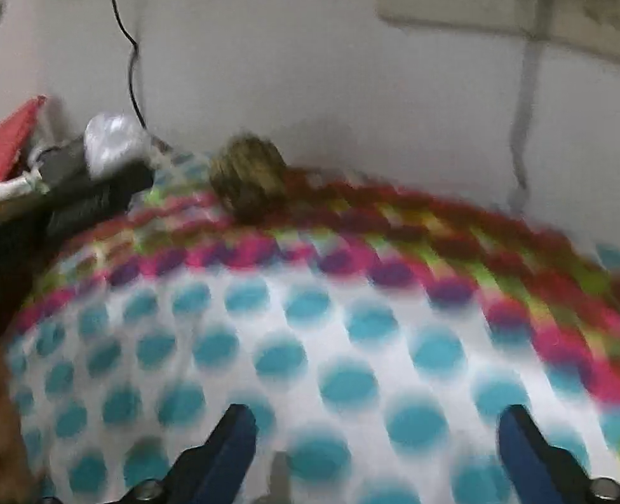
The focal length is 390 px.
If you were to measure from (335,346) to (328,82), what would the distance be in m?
0.187

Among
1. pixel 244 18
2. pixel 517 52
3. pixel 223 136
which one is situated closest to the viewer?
pixel 517 52

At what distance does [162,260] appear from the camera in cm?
24.2

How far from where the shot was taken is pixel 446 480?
11.1 centimetres

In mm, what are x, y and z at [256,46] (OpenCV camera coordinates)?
(-47, -160, 274)

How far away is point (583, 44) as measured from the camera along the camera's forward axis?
0.147 m

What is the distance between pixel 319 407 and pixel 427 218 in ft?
0.447

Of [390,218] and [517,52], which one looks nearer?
[517,52]

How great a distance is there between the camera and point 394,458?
0.122 metres

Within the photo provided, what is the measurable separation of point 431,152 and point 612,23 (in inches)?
5.74

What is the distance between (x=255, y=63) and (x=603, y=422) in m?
0.320

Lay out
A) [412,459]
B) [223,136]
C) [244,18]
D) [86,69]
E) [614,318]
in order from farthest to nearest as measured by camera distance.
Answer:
[86,69] → [223,136] → [244,18] → [614,318] → [412,459]

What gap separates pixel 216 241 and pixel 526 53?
0.704 ft

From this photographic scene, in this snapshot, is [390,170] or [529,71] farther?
[390,170]

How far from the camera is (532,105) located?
0.187m

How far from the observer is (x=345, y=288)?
0.638 feet

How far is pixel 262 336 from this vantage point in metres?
0.179

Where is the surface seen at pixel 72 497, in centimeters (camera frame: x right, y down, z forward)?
(-11.1, 9.9, 12.4)

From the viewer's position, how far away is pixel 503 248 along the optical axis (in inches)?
7.83

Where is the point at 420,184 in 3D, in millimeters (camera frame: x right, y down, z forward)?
(76, -49, 265)

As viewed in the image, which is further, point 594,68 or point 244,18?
point 244,18

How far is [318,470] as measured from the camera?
0.407 feet

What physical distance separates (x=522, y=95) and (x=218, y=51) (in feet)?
0.783
